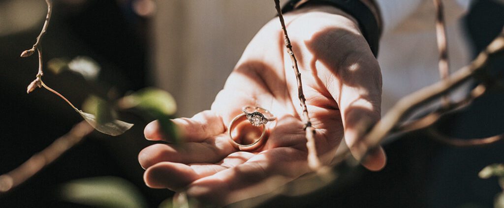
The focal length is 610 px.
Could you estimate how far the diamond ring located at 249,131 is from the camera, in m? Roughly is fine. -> 0.30 metres
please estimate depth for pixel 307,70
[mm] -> 288 millimetres
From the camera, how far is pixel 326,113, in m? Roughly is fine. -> 0.27 metres
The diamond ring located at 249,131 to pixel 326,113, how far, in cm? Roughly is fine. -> 4 centimetres
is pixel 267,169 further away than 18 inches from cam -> no
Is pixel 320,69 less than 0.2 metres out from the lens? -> no
